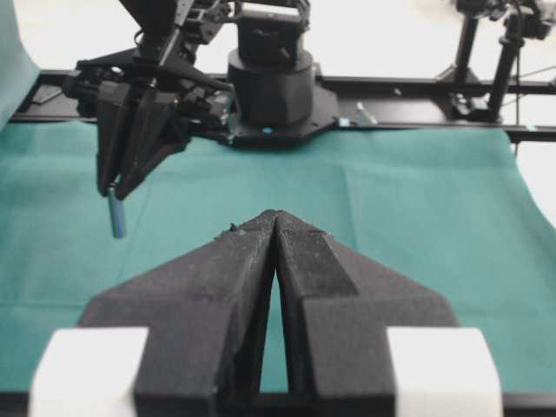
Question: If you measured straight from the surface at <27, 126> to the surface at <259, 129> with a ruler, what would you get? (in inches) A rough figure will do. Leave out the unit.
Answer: 12

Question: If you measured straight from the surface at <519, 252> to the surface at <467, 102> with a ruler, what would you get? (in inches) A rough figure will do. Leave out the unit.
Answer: 13

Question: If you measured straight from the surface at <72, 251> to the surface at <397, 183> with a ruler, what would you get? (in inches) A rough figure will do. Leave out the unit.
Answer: 14

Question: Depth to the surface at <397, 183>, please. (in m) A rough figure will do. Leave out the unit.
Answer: 0.62

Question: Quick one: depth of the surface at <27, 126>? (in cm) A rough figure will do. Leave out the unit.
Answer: 70

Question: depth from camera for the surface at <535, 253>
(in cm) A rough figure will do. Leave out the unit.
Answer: 52

